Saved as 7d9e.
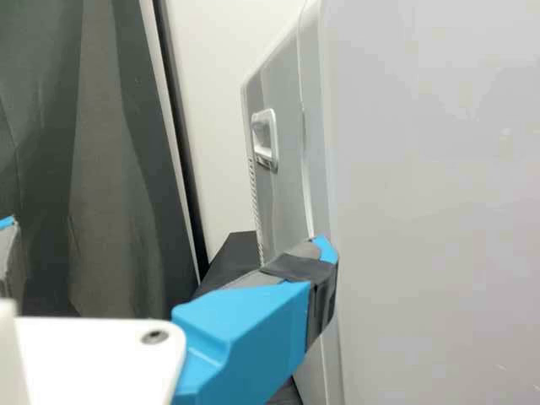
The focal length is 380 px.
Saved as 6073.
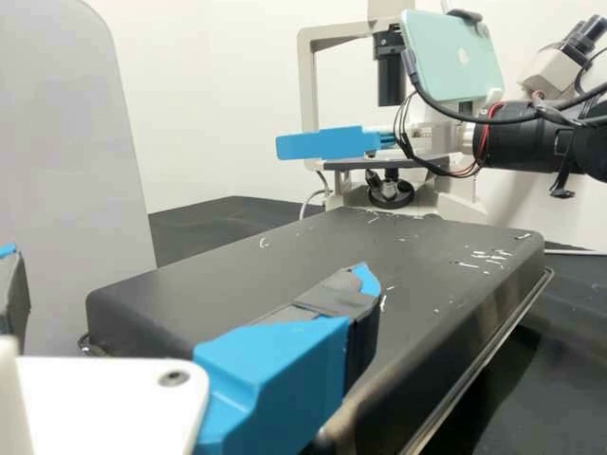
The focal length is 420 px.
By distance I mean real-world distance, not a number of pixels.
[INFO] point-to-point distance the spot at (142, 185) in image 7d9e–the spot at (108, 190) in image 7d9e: 85 mm
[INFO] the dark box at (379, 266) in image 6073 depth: 335 mm
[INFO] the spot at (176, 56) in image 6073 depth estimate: 988 mm
